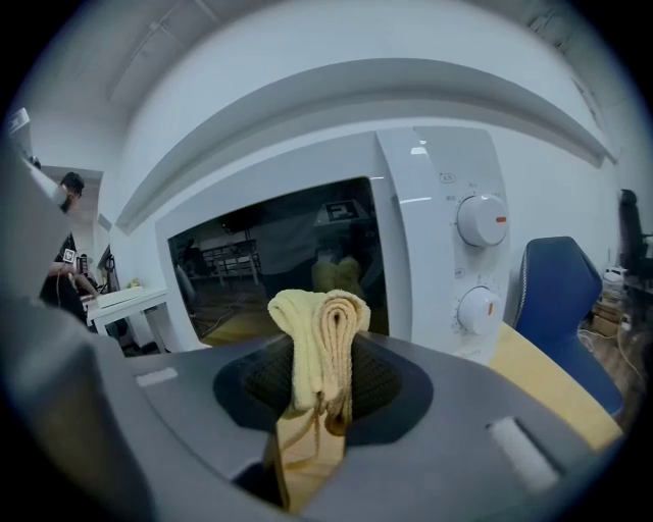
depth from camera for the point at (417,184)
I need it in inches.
3.4 inches

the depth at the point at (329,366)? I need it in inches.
3.0 inches

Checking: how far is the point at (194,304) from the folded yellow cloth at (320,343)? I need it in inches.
8.1 inches

